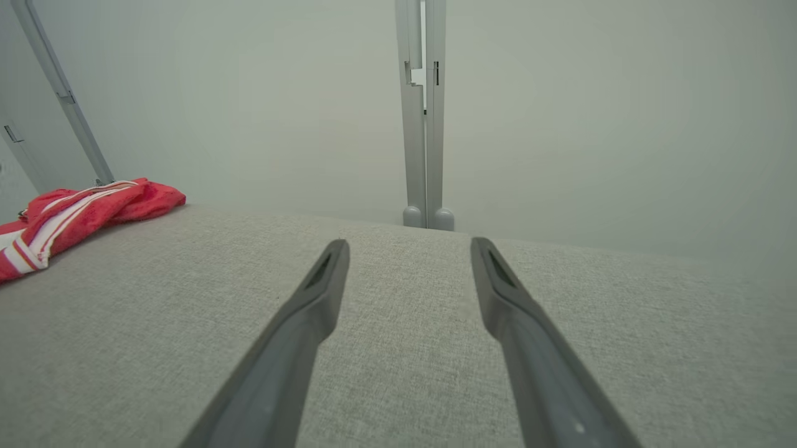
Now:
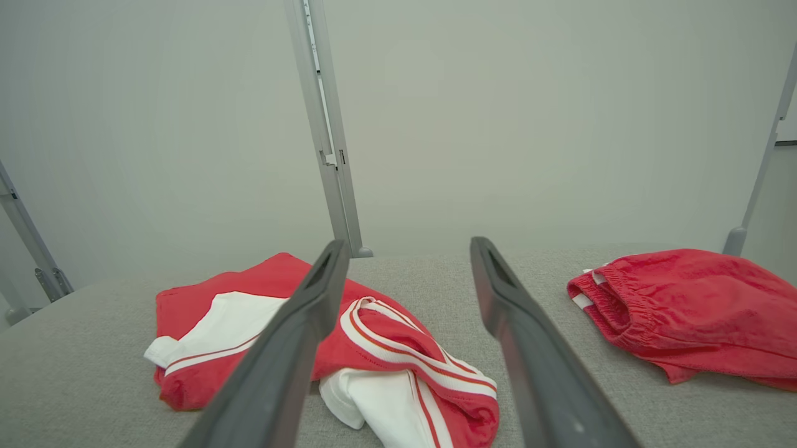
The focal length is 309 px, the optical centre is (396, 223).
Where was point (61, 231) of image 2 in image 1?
[117, 143]
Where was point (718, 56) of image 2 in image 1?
out of view
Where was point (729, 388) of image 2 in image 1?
out of view
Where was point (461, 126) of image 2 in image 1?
[648, 33]
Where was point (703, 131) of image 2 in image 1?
out of view
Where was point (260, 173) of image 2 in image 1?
[322, 90]
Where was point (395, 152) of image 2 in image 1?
[520, 72]
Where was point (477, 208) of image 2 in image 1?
[635, 178]
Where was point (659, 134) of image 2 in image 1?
out of view
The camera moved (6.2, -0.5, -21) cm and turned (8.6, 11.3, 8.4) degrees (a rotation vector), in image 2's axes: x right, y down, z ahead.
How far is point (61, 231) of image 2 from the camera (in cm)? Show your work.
Same point in image 1: (117, 143)
Lens distortion: too large to triangulate
Depth by eye ≈ 91.5 cm
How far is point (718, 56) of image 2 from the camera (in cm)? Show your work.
Same point in image 1: out of view, so can't triangulate
Depth by eye ≈ 57.1 cm
